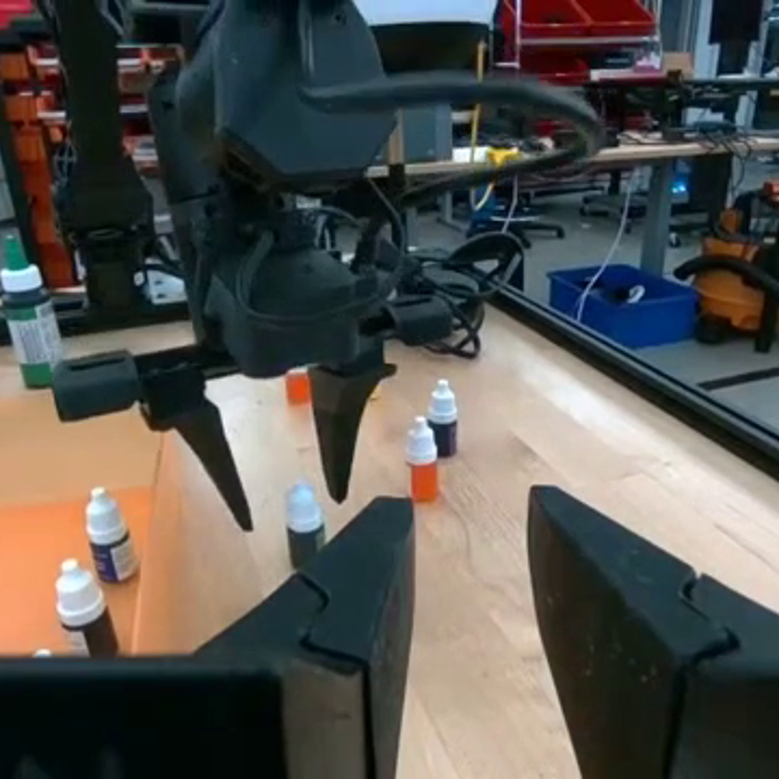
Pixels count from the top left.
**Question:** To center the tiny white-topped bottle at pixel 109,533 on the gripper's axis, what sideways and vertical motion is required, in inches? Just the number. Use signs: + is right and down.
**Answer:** [-6.0, 4.9]

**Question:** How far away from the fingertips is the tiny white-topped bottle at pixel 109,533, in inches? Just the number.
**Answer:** 10.9

